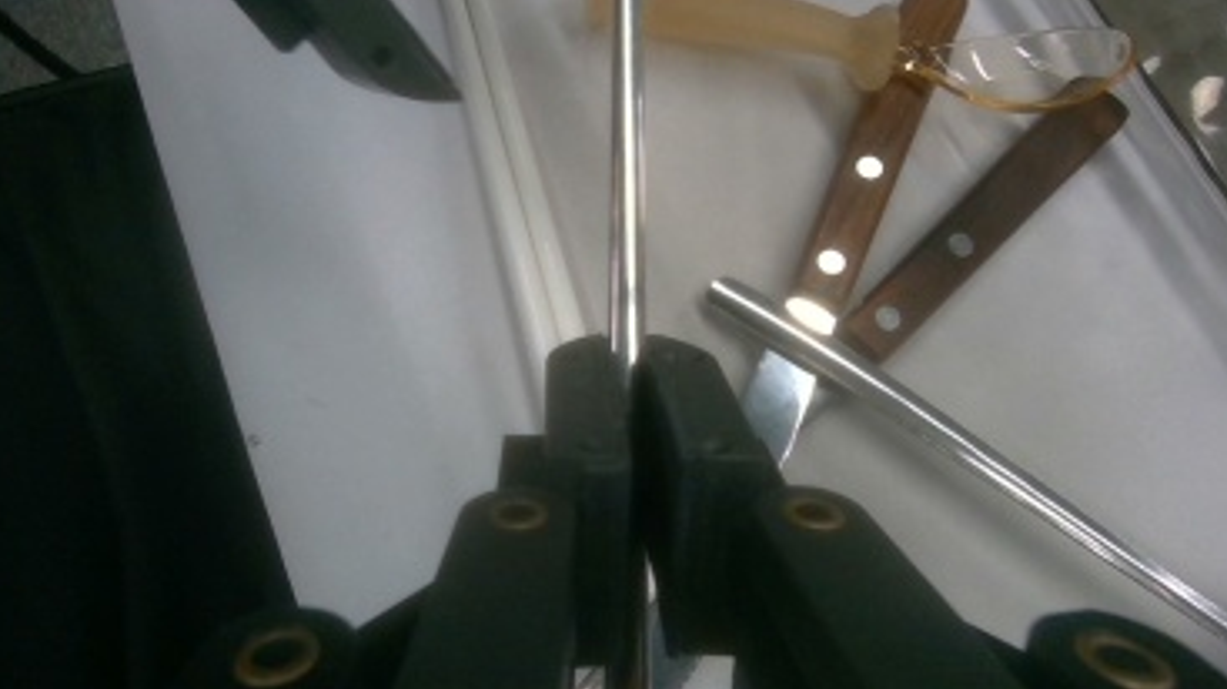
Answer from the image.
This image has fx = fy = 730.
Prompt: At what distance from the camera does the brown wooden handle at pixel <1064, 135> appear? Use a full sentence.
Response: The brown wooden handle at pixel <1064, 135> sits 179 mm from the camera.

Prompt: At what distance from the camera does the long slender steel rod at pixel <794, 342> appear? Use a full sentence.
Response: The long slender steel rod at pixel <794, 342> sits 164 mm from the camera.

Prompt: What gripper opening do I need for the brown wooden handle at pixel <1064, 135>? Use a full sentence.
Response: The real width of the brown wooden handle at pixel <1064, 135> is roughly 13 mm.

